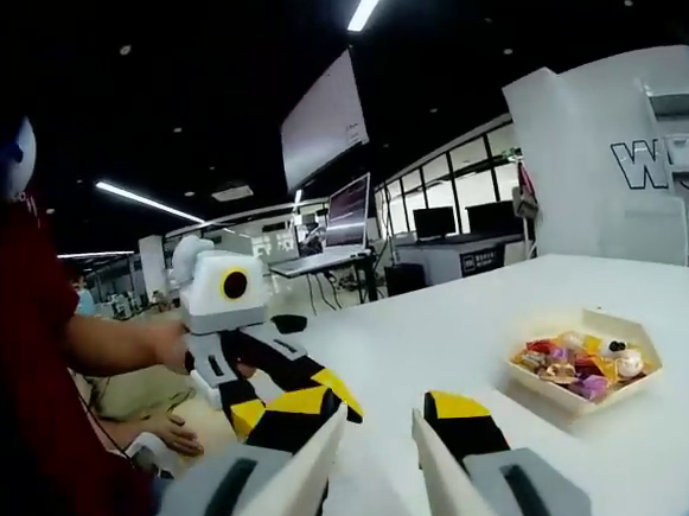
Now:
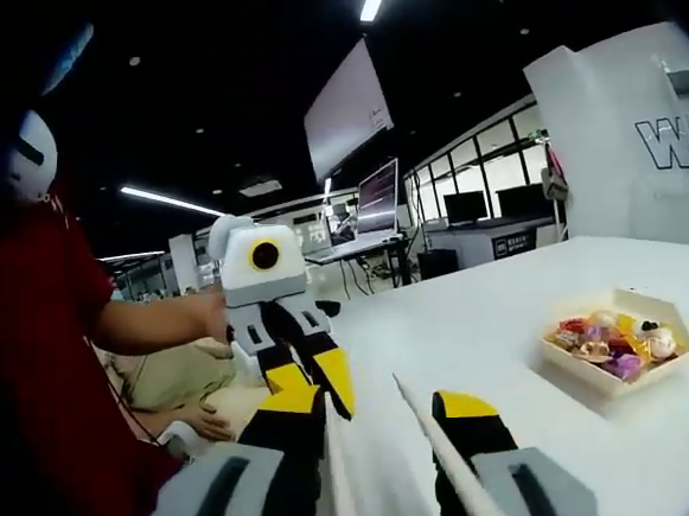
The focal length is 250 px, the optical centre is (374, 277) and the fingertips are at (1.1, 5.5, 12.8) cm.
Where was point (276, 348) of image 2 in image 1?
[239, 382]
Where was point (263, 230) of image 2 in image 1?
[233, 259]
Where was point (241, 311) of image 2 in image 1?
[203, 339]
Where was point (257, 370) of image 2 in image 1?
[219, 402]
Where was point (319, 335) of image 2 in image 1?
[302, 359]
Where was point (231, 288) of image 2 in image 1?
[197, 314]
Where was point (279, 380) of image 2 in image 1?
[242, 413]
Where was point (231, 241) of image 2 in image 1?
[199, 266]
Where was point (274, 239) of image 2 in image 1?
[244, 268]
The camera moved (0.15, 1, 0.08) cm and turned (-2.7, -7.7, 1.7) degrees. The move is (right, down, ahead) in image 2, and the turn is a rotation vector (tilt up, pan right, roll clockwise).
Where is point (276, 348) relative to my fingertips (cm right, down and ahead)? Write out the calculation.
Same point in image 1: (239, 382)
Lens distortion: too large to triangulate
Depth ≈ 15.7 cm
Right of the camera ≈ -6.7 cm
Down from the camera ≈ 4.9 cm
From the fingertips = (right, down, depth) − fingertips = (-6.7, 4.9, 15.7) − (1.1, 5.5, 12.8) = (-7.8, -0.6, 2.9) cm
Between the fingers? no
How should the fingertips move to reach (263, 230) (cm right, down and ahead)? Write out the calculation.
Same point in image 1: (233, 259)
Lens distortion: too large to triangulate
Depth ≈ 17.9 cm
Right of the camera ≈ -8.6 cm
Down from the camera ≈ -3.6 cm
From the fingertips = (right, down, depth) − fingertips = (-8.6, -3.6, 17.9) − (1.1, 5.5, 12.8) = (-9.7, -9.1, 5.1) cm
Between the fingers? no
